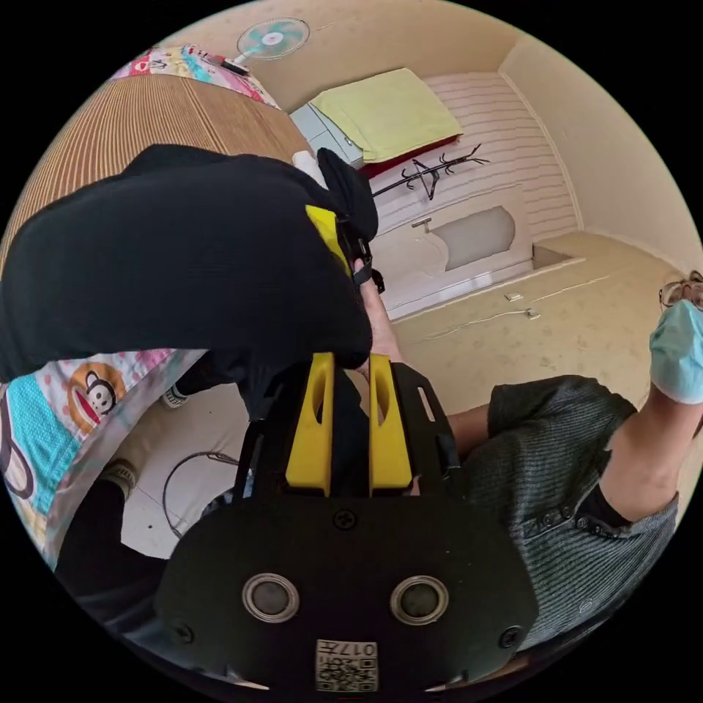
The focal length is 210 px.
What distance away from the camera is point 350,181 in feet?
2.082
